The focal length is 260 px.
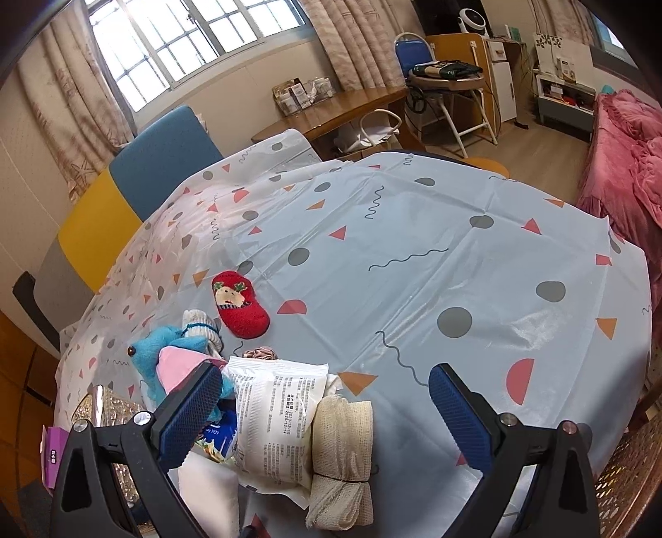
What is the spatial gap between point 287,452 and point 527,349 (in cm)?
20.1

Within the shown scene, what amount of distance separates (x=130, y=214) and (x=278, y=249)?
75.8cm

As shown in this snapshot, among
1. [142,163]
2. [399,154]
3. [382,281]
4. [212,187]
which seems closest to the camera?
[382,281]

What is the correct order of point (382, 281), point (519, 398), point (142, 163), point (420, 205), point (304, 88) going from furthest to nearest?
point (304, 88) > point (142, 163) > point (420, 205) > point (382, 281) > point (519, 398)

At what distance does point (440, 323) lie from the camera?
205 millimetres

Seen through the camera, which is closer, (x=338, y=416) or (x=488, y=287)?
(x=338, y=416)

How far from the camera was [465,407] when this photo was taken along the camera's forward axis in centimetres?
7.3

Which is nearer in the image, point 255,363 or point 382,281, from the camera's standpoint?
point 255,363

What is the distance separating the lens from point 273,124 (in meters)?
1.02

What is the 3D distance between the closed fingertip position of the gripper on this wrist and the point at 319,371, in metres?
0.06

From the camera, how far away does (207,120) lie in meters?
0.90

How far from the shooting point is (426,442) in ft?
0.49

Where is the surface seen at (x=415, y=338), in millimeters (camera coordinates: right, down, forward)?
(78, 42, 207)

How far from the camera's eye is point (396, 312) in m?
0.23

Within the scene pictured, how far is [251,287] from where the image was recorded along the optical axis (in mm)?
324

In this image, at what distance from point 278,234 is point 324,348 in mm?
220

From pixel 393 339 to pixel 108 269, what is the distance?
3.468ft

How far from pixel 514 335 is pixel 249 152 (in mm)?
719

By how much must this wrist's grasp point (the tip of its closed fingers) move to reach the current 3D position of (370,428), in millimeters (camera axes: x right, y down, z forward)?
(31, 63, 31)

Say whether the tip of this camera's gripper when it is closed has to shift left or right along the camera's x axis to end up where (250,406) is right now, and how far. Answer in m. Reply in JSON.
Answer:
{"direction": "left", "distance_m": 0.057}

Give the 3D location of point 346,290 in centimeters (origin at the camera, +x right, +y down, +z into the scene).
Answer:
(2.3, 0.2, 27.2)

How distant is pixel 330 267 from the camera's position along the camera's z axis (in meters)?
0.30

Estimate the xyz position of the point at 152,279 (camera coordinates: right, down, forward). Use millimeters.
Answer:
(-411, -22, 505)

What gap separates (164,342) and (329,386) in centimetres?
17.8

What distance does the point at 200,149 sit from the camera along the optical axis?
73.7cm

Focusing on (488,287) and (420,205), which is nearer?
(488,287)

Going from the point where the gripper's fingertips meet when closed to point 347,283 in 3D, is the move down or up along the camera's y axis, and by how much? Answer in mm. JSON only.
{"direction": "up", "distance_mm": 42}
